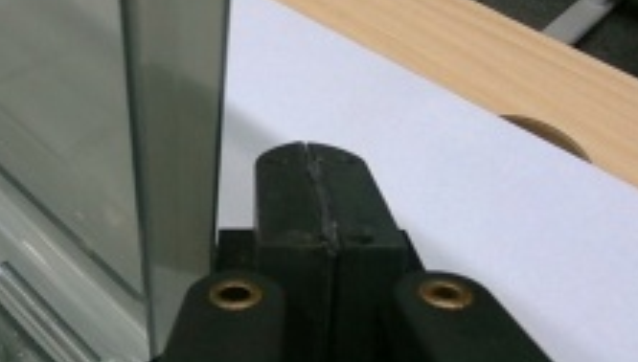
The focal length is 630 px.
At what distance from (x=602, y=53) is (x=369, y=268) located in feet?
4.78

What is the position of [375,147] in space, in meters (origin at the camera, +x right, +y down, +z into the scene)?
(0.018, -0.011, 0.213)

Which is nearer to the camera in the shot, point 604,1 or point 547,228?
point 547,228

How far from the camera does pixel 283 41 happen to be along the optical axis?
0.24 m

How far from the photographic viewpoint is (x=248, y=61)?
235 millimetres

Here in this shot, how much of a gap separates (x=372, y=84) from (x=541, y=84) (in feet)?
0.31

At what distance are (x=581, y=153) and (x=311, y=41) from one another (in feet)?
0.38

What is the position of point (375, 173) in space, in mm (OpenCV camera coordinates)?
(17, -2, 205)

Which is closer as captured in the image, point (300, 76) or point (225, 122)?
point (225, 122)

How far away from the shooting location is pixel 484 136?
0.22 meters

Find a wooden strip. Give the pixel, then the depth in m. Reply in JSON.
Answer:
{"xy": [538, 76], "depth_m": 0.289}

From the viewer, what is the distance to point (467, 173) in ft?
0.69

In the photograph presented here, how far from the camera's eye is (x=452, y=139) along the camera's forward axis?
219mm

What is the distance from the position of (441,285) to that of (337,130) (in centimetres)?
14.6

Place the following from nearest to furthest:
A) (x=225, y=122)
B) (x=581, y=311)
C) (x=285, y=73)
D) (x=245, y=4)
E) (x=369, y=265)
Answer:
(x=369, y=265)
(x=581, y=311)
(x=225, y=122)
(x=285, y=73)
(x=245, y=4)

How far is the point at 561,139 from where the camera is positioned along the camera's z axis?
0.26 meters

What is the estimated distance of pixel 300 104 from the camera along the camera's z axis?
22.3 cm

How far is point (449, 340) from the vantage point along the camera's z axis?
0.214ft
